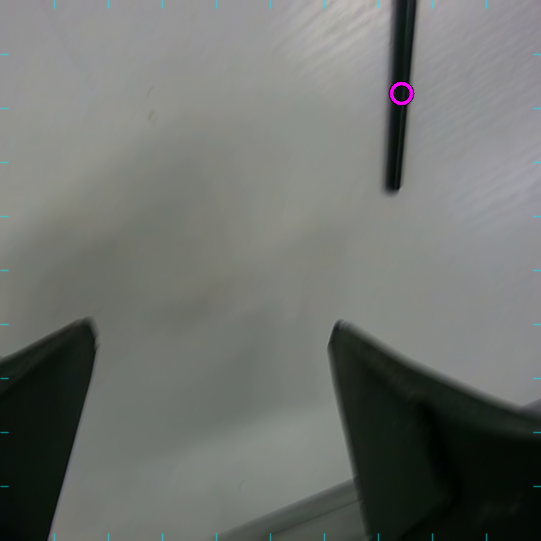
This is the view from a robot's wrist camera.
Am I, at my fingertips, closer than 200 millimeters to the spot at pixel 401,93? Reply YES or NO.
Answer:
YES
